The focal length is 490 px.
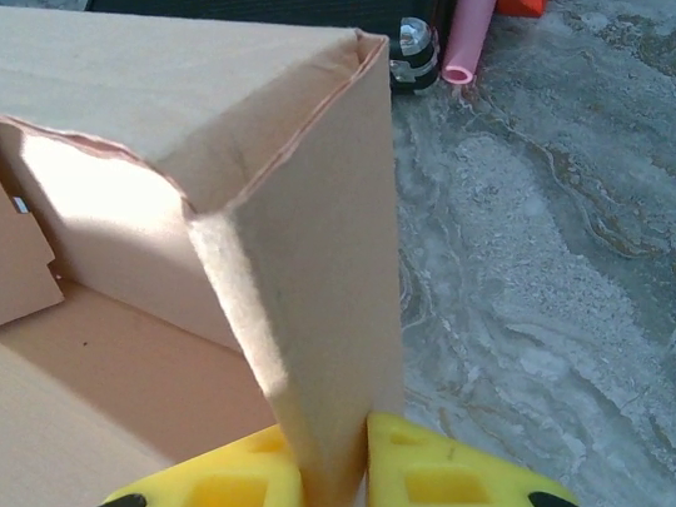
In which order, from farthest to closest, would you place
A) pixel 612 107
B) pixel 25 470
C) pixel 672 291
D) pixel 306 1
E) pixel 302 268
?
pixel 306 1, pixel 612 107, pixel 672 291, pixel 25 470, pixel 302 268

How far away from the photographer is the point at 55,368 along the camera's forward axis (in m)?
0.157

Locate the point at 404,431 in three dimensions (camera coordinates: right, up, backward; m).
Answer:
(0.011, -0.030, -0.083)

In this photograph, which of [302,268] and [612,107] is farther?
[612,107]

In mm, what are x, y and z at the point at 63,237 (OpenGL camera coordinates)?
(-94, 6, -165)

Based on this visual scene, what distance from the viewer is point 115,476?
131mm

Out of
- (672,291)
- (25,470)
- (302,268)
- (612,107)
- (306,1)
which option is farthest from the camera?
(306,1)

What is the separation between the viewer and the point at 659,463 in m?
0.237

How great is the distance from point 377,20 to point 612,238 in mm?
188

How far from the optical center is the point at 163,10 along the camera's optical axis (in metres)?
0.368

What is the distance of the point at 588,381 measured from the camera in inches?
10.15

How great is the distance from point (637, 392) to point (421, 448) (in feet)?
0.741

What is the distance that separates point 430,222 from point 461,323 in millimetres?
68

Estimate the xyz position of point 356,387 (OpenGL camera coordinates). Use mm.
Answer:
(3, -23, -83)

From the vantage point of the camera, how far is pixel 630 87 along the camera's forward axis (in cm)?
29.9

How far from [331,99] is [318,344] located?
3.3cm

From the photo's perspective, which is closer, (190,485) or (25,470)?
(190,485)

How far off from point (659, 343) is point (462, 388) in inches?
4.07

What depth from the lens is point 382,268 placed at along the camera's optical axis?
8.6 cm

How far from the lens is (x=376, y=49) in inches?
2.77

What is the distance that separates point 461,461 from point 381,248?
36 millimetres

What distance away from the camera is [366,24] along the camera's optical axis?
11.76 inches

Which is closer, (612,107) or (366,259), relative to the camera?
(366,259)
